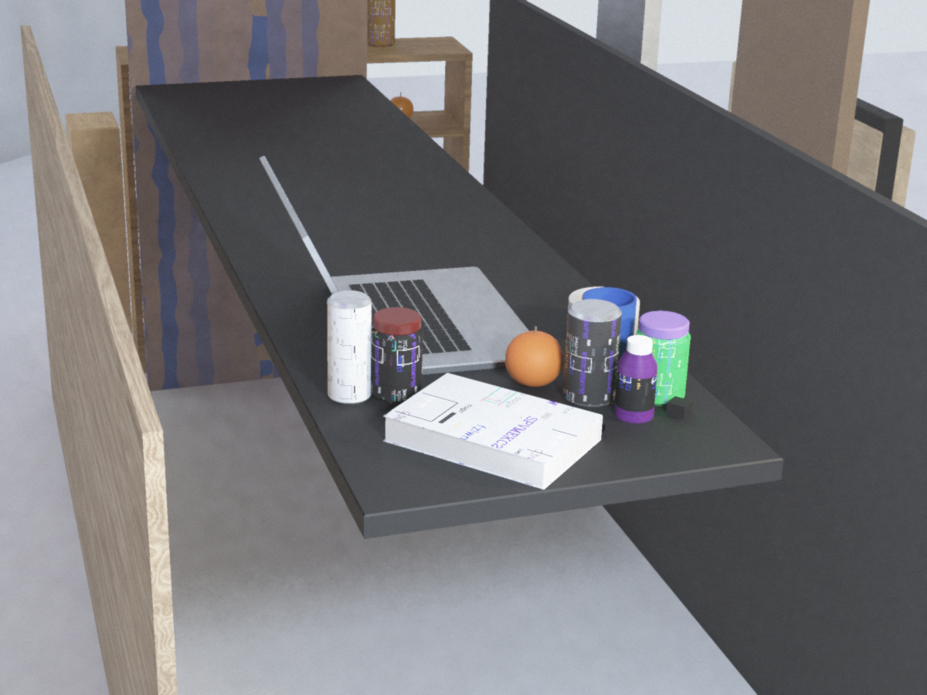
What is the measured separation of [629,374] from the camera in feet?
6.039

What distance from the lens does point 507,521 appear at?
308.8 centimetres

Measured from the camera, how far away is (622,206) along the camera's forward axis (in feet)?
9.549

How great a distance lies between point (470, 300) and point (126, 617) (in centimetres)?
64.4

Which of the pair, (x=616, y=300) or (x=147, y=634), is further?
(x=616, y=300)

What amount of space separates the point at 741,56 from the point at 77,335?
2.030m

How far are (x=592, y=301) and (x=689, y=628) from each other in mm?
1057

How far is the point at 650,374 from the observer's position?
1.841m

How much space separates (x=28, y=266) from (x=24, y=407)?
36.71 inches

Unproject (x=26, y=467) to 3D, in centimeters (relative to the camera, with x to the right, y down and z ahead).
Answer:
(-92.4, 25.4, 323.7)

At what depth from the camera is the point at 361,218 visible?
2537 mm

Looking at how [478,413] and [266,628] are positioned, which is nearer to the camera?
[478,413]

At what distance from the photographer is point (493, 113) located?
3560 mm

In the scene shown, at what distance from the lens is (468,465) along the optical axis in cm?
174.8

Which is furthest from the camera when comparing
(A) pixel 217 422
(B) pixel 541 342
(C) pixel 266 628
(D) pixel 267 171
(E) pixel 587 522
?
(A) pixel 217 422

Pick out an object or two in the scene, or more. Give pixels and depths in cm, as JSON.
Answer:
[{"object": "laptop", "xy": [443, 303], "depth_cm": 217.2}, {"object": "jar", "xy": [667, 351], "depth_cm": 187.4}]

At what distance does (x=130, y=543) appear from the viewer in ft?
5.877

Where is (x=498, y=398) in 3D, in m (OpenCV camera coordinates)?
(0.042, 0.061, 1.840)
